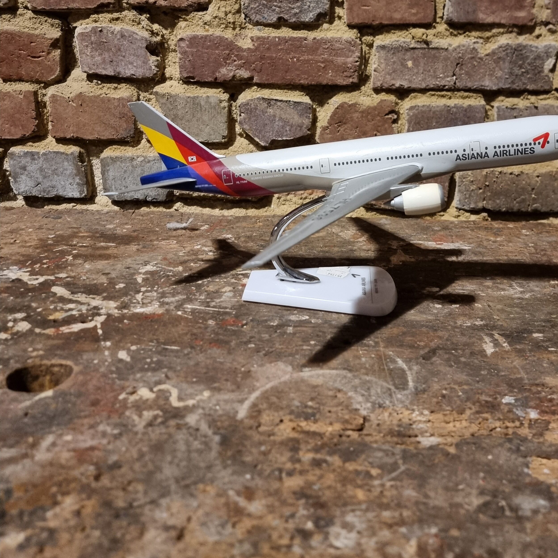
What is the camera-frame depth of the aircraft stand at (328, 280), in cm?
44.6
